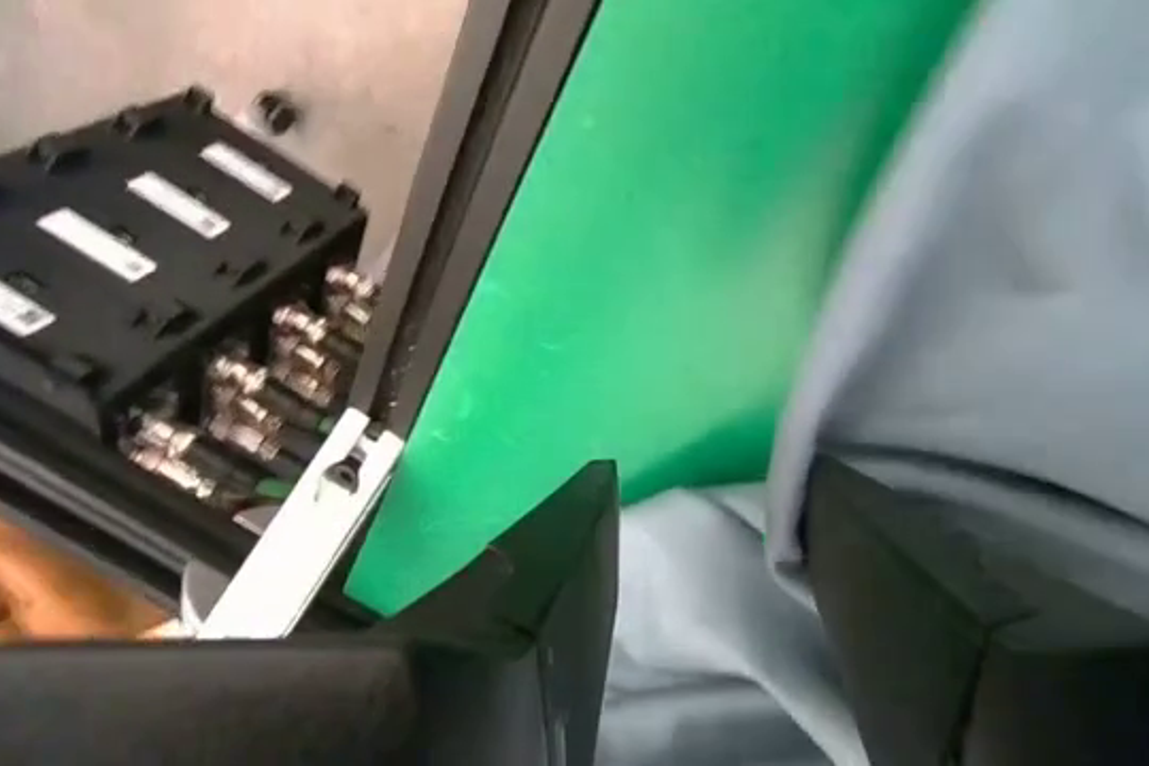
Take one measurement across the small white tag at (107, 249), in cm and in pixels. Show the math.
Real size ≈ 4.5 cm
Edge pixels: (49, 214), (147, 274)
Size in the image = √((147 - 49)² + (274 - 214)²) = 115 px
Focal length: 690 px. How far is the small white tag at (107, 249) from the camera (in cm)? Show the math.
Depth = focal length · real size / size in the image = 690 · 4.5 / 115 = 27.0 cm
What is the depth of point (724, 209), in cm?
12.5
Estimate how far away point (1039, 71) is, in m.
0.08
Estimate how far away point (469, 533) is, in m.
0.21
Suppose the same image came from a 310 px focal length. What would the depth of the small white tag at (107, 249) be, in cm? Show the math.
Depth = focal length · real size / size in the image = 310 · 4.5 / 115 = 12.1 cm
